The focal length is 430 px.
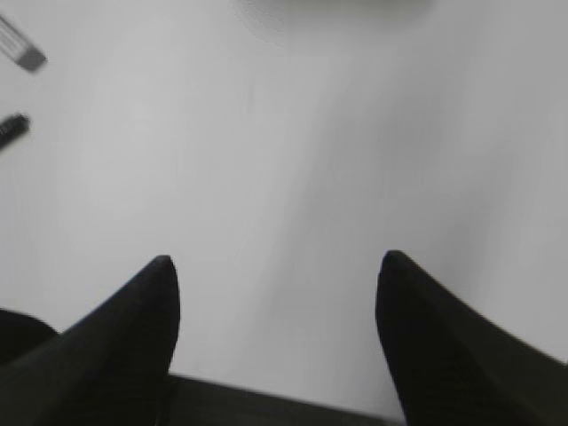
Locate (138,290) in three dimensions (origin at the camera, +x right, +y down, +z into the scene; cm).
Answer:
(-3.2, 2.1, 9.6)

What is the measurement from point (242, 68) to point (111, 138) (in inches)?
4.18

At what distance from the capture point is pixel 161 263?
111 mm

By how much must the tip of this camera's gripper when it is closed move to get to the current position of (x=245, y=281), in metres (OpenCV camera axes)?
(-0.031, 0.041, 0.222)

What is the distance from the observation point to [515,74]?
1.071 ft

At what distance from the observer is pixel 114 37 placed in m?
0.30

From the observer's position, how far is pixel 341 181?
332 millimetres

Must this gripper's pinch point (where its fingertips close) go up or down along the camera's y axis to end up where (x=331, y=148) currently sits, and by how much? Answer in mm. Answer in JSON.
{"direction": "up", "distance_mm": 62}

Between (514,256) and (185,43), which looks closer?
(185,43)

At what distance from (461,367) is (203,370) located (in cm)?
32.0

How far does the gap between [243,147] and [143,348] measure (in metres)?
0.24

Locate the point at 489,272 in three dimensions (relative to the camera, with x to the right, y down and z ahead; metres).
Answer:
(0.166, 0.061, 0.357)

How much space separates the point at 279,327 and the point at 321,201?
0.11 meters

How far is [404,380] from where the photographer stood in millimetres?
103

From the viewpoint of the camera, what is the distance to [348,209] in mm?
337

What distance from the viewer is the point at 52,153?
312mm

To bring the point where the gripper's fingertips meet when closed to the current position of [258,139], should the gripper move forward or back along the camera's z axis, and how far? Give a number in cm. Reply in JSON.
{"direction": "forward", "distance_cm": 20.0}

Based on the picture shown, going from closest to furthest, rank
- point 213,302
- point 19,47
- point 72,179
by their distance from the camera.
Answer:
1. point 19,47
2. point 72,179
3. point 213,302

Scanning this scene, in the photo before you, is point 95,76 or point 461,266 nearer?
point 95,76

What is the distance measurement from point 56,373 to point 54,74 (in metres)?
0.29

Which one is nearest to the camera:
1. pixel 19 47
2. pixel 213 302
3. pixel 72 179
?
pixel 19 47

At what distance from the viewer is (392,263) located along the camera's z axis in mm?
111

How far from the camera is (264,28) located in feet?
1.01

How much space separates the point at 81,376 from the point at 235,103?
0.27 m

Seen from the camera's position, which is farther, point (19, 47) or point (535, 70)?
point (535, 70)

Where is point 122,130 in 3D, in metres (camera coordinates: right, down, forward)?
(-0.117, -0.048, 0.313)

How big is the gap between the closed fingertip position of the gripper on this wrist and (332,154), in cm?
21.7
